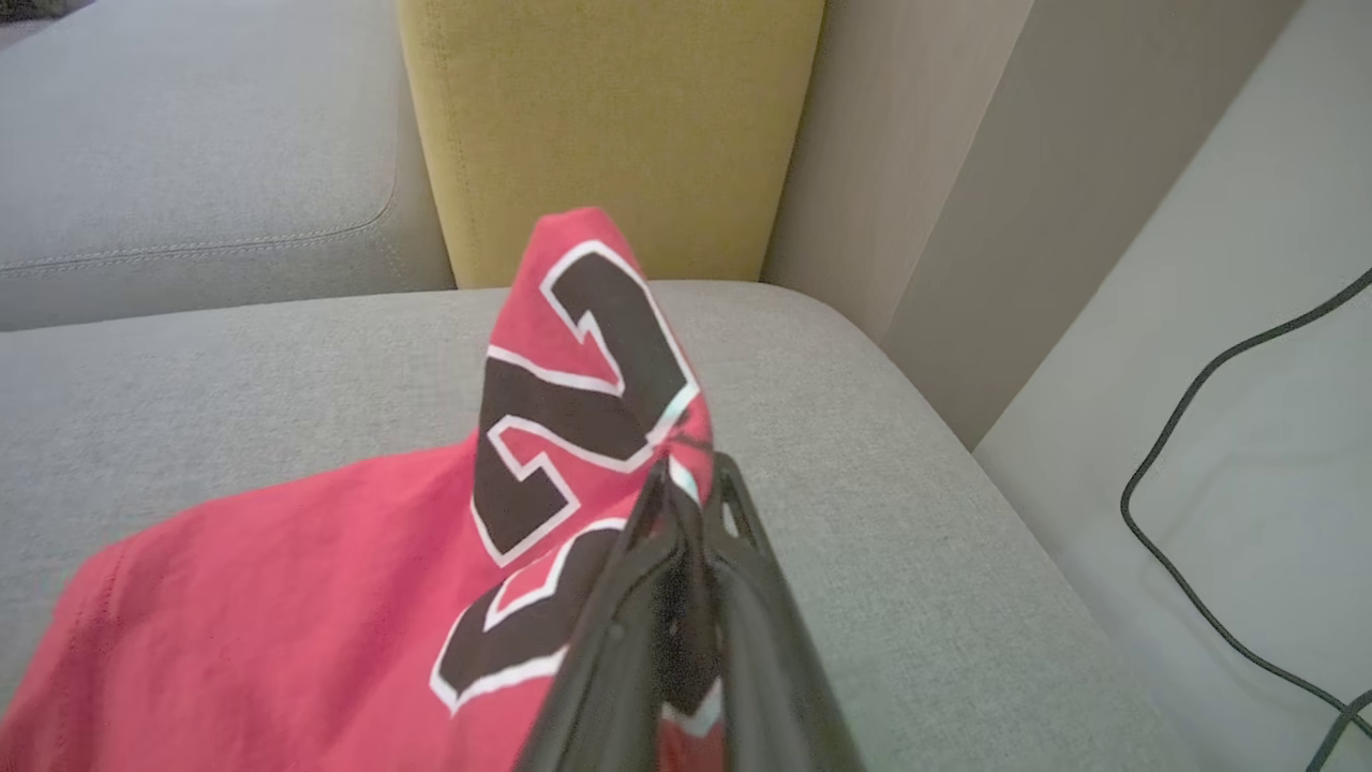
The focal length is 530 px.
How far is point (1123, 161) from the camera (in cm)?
38.9
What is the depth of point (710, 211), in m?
0.475
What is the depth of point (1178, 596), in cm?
52.1
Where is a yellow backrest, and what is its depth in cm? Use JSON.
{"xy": [601, 130], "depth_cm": 39.3}
